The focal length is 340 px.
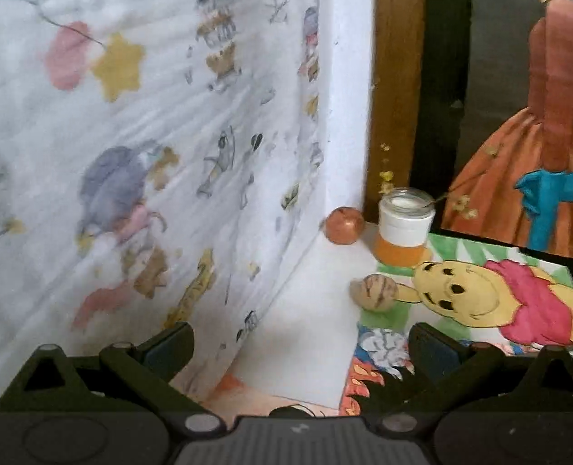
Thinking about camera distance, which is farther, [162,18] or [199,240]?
[199,240]

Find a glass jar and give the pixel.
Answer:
(404, 227)

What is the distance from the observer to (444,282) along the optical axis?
474 millimetres

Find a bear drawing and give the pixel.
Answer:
(474, 297)

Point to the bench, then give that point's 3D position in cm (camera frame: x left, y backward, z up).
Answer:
(311, 292), at (-3.4, -46.1, -8.3)

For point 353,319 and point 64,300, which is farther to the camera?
point 353,319

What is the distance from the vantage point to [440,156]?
70.5 centimetres

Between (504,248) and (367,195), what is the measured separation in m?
0.278

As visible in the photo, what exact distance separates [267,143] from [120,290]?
20.2cm

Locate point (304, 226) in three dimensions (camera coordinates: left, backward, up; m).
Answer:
(-0.028, -0.522, 0.010)

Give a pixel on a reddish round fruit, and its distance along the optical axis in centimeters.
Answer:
(344,224), 54.0 centimeters

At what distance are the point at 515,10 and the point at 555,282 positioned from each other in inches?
22.15

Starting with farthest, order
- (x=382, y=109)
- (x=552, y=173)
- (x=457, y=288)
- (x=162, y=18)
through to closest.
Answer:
(x=552, y=173)
(x=382, y=109)
(x=457, y=288)
(x=162, y=18)

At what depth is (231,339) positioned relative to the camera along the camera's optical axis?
0.307 metres

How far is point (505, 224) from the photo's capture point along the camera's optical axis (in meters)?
0.708

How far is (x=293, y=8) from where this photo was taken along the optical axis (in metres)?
0.284

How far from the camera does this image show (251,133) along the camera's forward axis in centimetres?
29.3

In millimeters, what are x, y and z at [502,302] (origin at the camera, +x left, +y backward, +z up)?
(-322, -423, -103)

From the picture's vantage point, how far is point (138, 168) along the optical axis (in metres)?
0.150

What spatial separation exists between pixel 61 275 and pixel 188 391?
15.2 centimetres

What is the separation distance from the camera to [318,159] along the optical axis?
0.420 metres
